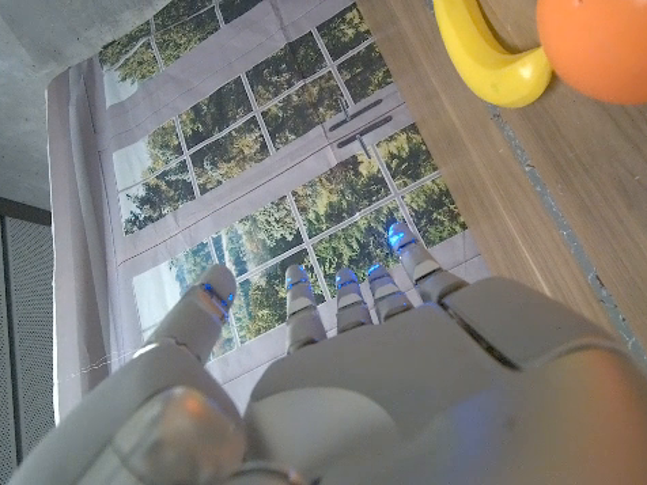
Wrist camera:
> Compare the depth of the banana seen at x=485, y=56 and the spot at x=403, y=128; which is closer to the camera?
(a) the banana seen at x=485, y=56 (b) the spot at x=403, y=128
(a) the banana seen at x=485, y=56
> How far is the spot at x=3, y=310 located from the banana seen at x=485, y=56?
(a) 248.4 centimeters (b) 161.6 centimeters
(b) 161.6 centimeters
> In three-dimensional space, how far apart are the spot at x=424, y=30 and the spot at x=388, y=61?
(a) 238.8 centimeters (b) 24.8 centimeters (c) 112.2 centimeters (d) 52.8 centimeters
(b) 24.8 centimeters
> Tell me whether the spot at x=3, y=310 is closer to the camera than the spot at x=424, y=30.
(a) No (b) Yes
(a) No
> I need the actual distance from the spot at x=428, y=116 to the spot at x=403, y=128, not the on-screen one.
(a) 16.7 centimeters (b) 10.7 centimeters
(b) 10.7 centimeters
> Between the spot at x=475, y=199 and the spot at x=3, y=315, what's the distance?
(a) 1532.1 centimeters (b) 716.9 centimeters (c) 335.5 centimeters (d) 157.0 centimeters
(d) 157.0 centimeters
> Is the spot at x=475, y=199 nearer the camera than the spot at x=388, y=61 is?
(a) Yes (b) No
(a) Yes
